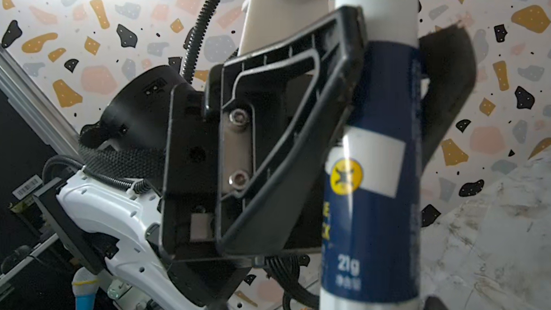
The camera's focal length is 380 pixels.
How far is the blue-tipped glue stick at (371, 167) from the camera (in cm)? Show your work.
Physical size ≈ 2.3 cm
Edge pixels: (325, 167), (421, 169)
Size in pixels = √((421 - 325)² + (169 - 167)²) = 96 px
Depth = focal length · physical size / size in pixels = 380 · 2.3 / 96 = 9.1 cm
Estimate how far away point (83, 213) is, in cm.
36.6
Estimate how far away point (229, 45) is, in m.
0.671
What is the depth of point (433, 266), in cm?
55.8
